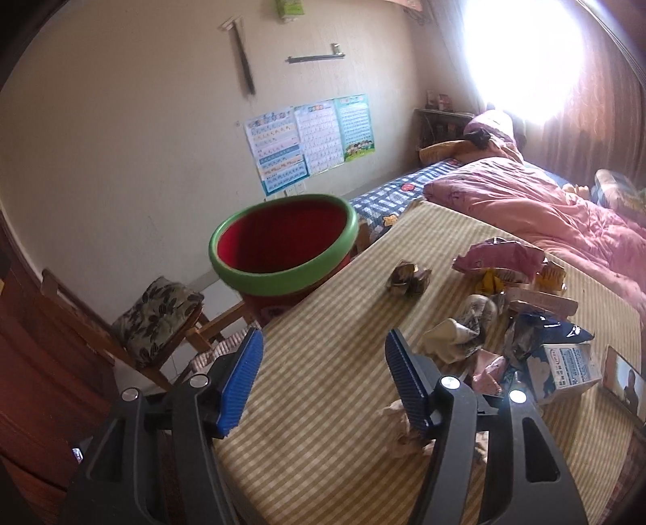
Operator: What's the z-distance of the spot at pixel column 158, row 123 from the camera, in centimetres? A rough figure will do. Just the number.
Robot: 101
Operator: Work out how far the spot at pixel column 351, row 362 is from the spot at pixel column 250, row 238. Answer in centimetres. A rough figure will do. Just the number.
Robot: 33
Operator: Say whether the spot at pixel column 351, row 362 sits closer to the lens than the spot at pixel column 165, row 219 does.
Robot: Yes
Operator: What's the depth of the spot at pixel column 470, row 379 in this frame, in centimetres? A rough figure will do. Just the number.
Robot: 19
